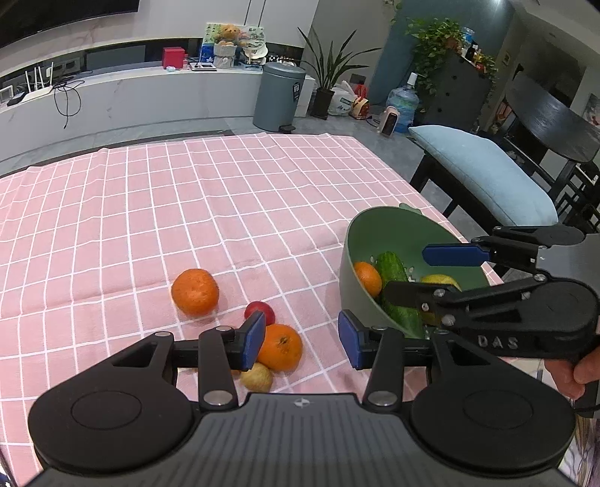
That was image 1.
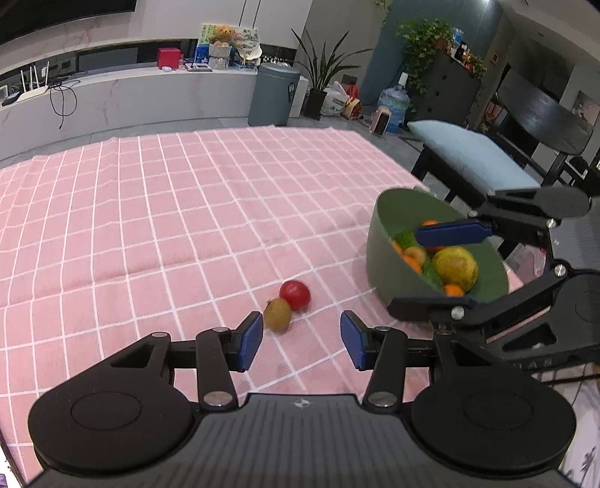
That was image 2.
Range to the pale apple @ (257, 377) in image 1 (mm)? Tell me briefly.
Roughly 213 mm from the viewpoint.

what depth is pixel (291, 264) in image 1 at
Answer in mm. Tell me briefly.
Around 336 mm.

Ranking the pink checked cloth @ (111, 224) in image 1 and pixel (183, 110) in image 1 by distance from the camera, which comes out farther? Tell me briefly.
Pixel (183, 110) in image 1 is farther.

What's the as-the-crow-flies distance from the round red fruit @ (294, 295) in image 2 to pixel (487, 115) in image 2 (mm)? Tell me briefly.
About 5001 mm.

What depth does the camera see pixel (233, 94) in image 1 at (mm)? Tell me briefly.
1453 mm.

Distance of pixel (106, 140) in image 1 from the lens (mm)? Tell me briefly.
I'd estimate 1149 mm.

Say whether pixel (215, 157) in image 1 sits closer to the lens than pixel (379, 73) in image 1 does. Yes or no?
yes

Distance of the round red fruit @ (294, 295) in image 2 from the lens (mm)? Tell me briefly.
Approximately 259 mm.

